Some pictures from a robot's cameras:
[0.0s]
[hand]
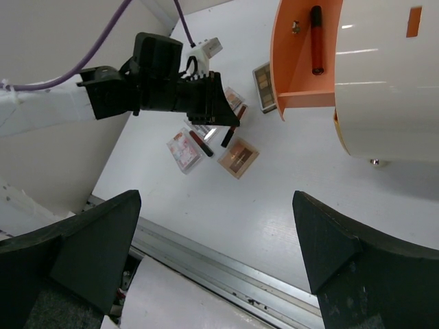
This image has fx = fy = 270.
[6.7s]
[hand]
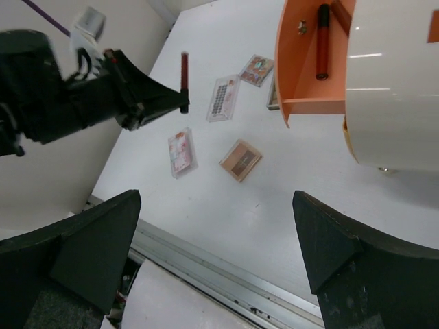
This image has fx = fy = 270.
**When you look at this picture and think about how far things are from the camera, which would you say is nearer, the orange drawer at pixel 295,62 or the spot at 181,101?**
The orange drawer at pixel 295,62

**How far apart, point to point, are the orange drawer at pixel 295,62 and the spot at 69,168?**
75.7cm

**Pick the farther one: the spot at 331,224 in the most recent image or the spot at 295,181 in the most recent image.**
The spot at 295,181 in the most recent image

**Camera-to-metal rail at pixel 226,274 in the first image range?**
47.1cm

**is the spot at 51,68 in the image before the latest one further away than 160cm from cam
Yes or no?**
No

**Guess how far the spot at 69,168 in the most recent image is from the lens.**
80.1cm

